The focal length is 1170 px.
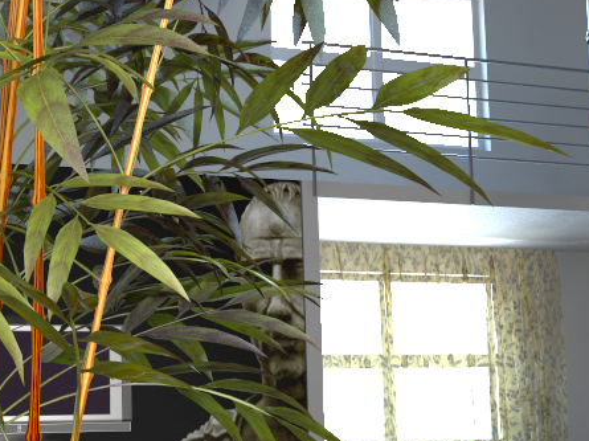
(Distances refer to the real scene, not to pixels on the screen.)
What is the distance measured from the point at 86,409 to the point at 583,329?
5.20m

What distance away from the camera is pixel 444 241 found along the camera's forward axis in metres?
9.76

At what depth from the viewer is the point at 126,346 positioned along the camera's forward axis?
1032 mm

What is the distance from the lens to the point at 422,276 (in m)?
15.6

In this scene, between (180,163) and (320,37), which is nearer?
(320,37)

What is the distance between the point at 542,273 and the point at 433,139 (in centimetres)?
688

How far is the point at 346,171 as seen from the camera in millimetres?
9811

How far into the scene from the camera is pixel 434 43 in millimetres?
10525

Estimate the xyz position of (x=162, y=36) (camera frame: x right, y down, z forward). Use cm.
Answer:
(-10, -14, 90)

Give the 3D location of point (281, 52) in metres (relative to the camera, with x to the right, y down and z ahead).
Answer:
(-0.11, -1.39, 9.90)

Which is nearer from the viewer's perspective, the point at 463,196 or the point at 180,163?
the point at 180,163

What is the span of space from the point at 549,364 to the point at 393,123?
7.40 meters

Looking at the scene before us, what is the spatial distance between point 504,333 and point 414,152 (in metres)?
15.2

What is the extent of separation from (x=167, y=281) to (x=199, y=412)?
20.4 feet

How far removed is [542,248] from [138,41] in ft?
31.7

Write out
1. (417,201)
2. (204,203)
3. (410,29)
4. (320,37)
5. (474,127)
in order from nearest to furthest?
1. (474,127)
2. (204,203)
3. (320,37)
4. (417,201)
5. (410,29)

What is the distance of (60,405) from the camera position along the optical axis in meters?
6.85

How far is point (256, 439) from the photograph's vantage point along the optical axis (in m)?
7.33

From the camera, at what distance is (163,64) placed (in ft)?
5.05

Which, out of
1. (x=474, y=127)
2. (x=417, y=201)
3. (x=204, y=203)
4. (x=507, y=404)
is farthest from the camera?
(x=507, y=404)

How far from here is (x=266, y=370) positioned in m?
7.44

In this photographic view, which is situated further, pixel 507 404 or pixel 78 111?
pixel 507 404

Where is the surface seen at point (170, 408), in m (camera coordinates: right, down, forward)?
(-0.77, 1.16, 7.15)
